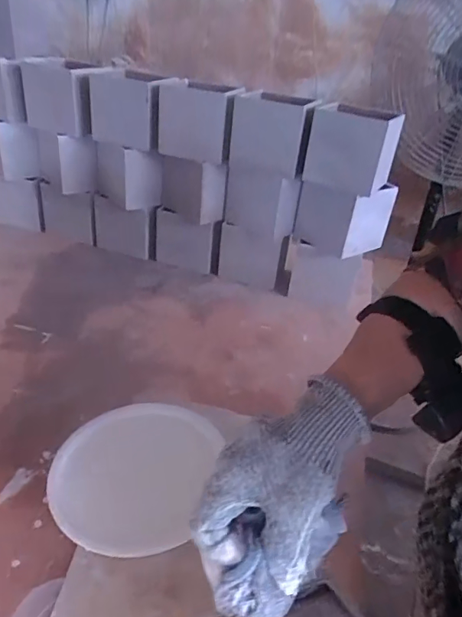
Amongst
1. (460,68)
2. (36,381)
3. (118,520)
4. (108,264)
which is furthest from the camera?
(460,68)

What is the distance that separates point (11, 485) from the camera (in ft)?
1.666

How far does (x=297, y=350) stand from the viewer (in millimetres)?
734

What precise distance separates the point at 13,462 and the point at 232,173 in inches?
21.00

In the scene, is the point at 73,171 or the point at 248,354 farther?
the point at 73,171

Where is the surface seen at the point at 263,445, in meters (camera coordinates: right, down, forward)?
(0.021, 0.087, 0.300)

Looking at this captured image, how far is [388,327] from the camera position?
0.354 metres

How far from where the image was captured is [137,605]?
1.363ft

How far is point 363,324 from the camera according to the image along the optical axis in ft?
1.244

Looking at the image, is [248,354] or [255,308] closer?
[248,354]

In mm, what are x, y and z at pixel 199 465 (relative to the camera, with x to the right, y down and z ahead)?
(-32, 160, 483)

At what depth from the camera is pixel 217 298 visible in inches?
32.63

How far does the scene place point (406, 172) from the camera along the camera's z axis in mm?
1289

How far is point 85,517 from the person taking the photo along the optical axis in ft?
1.393

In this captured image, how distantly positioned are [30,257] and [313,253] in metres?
0.514

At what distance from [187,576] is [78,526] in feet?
0.358

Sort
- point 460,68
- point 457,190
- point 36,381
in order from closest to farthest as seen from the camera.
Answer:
point 36,381 → point 460,68 → point 457,190

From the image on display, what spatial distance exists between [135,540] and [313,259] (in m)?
0.539

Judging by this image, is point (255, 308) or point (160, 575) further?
point (255, 308)

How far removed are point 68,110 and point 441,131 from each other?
92.1 cm

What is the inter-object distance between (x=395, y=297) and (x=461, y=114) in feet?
3.196

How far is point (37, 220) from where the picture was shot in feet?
3.189

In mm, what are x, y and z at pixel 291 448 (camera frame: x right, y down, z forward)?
(37, 87, 294)
